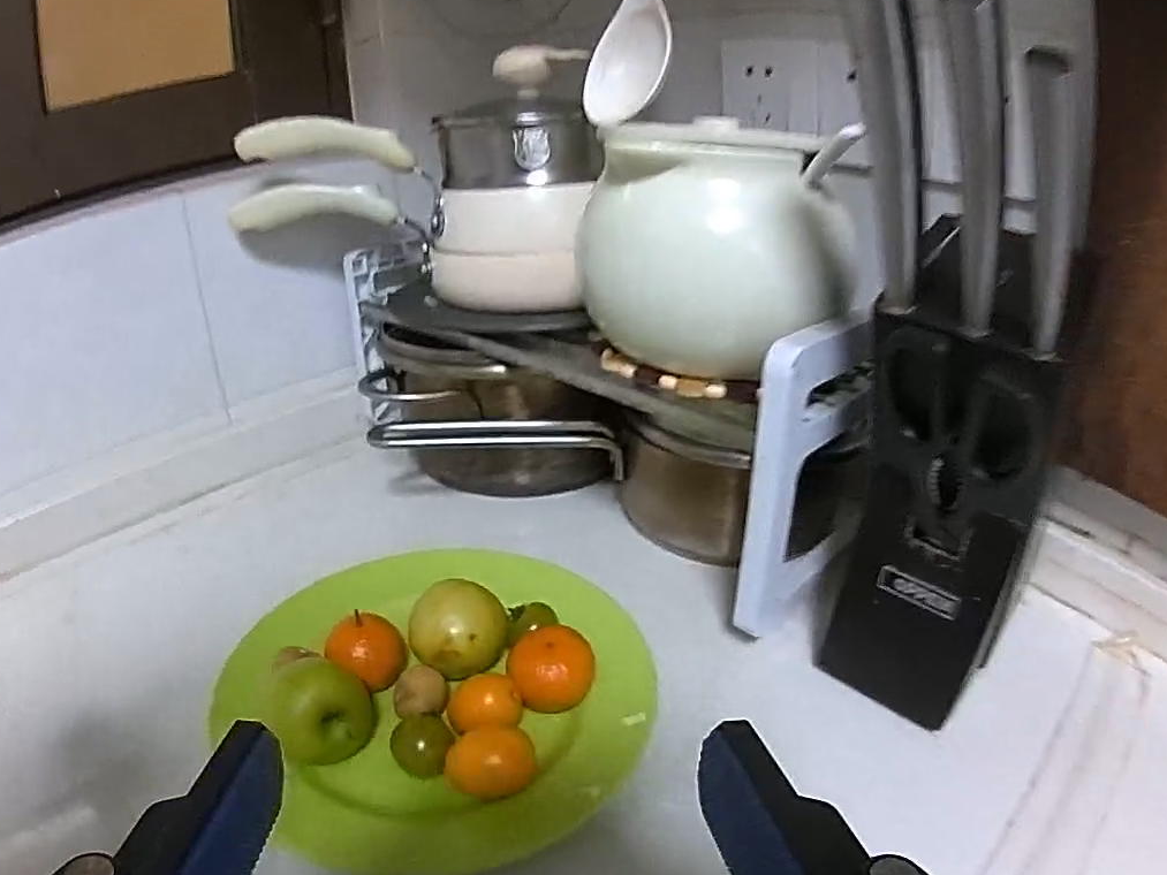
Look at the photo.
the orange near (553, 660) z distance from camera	12.7in
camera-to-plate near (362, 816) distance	11.3in
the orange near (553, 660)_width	1.5in
